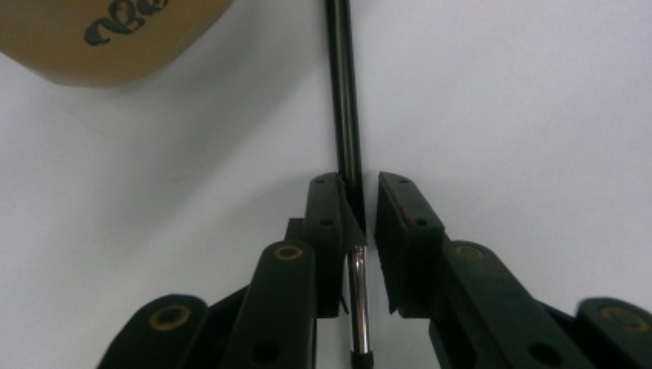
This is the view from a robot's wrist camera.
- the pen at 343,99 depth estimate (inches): 3.9
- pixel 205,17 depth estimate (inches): 3.5
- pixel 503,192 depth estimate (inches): 4.1
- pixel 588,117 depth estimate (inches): 4.0
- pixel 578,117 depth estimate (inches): 4.0
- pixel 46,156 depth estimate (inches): 4.2
